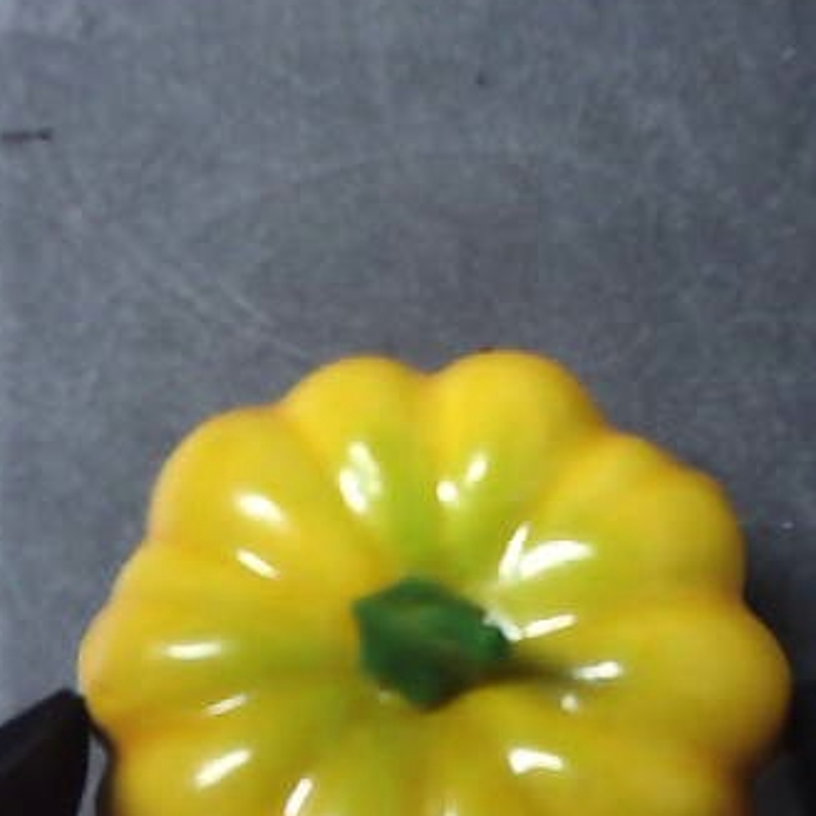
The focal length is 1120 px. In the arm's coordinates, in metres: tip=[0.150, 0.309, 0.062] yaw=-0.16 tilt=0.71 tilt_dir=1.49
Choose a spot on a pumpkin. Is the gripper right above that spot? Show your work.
Pumpkin: pixel (432, 688)
Where the gripper would land: (447, 726)
Gap right in the picture ≈ 0.000 m
Gap up in the picture ≈ 0.001 m
Picture right, in the arm's axes = (cos(yaw), sin(yaw)) = (cos(-0.16), sin(-0.16)) = (0.987, -0.159)
Picture up, in the arm's axes = (-sin(yaw), cos(yaw)) = (0.159, 0.987)
Move = gap right × picture right + gap up × picture up = 0.000 × (0.987, -0.159) + 0.001 × (0.159, 0.987) = (0.000, 0.001) m
New position = tip + move = (0.150, 0.309) + (0.000, 0.001) = (0.150, 0.310) m
Distance to move = √(0.000² + 0.001²) = 0.001 m
Lined up (within 0.02 m)? 0.001 < 0.02, so yes
